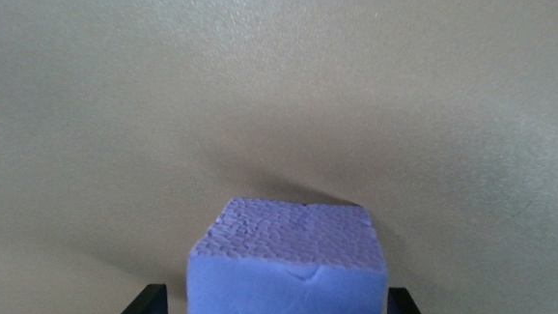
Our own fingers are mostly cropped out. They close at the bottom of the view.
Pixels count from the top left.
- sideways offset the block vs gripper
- 0.6 centimeters right
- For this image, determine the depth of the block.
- 11.0 centimeters
